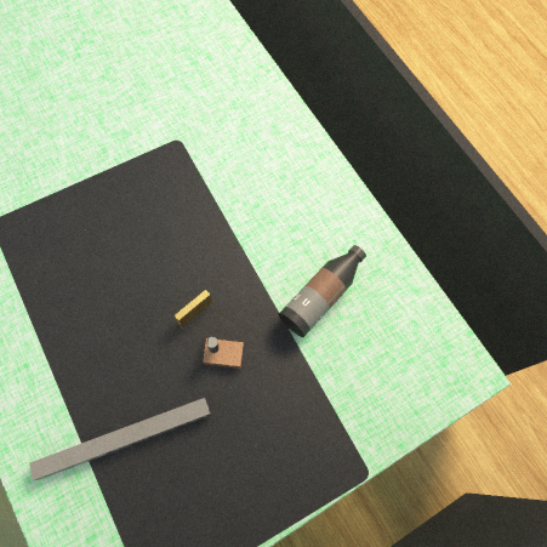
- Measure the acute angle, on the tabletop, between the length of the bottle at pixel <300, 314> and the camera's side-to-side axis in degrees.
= 48
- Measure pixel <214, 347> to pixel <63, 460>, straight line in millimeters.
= 280
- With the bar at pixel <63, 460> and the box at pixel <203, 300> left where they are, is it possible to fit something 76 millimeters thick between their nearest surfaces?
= Yes.
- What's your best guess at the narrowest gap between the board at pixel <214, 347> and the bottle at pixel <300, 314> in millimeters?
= 74
